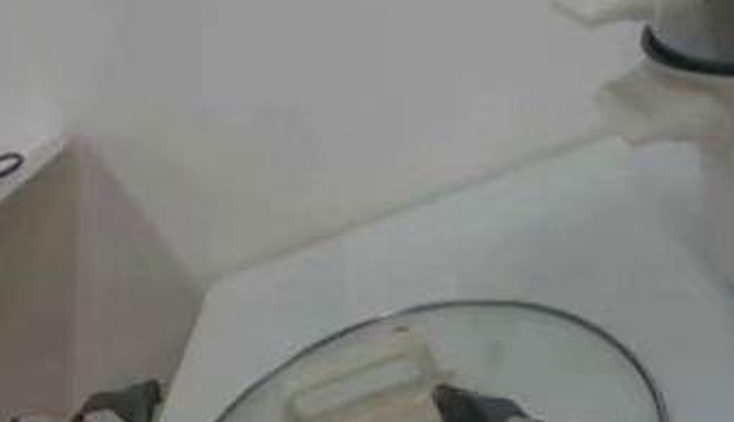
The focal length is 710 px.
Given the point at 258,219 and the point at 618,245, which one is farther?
the point at 258,219

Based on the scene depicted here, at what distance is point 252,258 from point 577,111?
0.338 m

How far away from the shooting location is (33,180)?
2.248ft

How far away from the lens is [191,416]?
20.03 inches

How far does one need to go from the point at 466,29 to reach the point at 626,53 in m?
0.139

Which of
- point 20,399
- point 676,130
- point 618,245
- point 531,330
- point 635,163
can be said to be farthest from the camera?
point 20,399

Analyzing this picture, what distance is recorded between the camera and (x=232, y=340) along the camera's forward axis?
1.931ft

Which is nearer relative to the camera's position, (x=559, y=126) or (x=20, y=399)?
(x=559, y=126)

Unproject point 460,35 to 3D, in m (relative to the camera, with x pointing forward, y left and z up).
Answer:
(0.642, -0.079, 0.153)

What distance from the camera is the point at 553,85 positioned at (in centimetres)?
65.9

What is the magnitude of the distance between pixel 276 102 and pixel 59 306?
1.096 ft

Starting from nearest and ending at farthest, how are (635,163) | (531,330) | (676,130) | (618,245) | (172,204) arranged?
1. (676,130)
2. (531,330)
3. (618,245)
4. (635,163)
5. (172,204)

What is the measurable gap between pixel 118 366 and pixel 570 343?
0.535 metres

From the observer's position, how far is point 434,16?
63.6 cm

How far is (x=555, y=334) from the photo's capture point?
0.444 meters

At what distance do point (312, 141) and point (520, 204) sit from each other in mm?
199

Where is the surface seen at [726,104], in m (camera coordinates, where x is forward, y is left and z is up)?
(0.325, -0.151, 0.045)

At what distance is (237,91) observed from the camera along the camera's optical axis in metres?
0.659

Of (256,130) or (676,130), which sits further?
(256,130)

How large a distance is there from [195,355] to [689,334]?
371 millimetres

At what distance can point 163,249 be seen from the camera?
0.721 metres

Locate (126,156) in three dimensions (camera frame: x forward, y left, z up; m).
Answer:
(0.682, 0.238, 0.053)

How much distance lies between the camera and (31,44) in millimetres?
638
